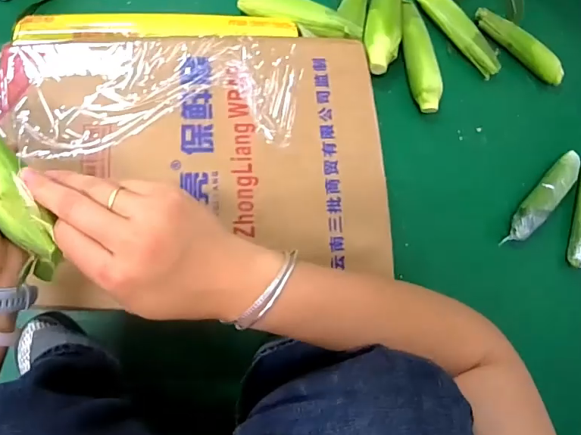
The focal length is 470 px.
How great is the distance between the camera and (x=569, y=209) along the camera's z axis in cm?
84.0

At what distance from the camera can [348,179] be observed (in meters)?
0.492

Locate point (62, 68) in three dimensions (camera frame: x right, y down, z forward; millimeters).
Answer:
(-243, -161, 442)

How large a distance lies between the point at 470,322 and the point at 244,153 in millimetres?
281

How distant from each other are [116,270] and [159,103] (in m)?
0.279

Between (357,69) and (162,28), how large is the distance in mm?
281

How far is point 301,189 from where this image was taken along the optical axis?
486mm

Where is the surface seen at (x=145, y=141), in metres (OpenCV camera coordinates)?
(-0.148, -0.077, 0.455)

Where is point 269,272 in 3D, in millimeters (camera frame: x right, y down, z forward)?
(-12, 33, 281)

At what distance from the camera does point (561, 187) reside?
771 millimetres

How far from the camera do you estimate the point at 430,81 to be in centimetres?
73.8

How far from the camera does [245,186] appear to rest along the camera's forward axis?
472 mm

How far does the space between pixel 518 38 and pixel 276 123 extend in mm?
649

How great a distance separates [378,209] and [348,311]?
0.214m

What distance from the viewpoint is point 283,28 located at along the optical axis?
646 mm

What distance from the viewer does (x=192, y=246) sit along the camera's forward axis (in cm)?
24.9

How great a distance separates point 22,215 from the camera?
0.804ft
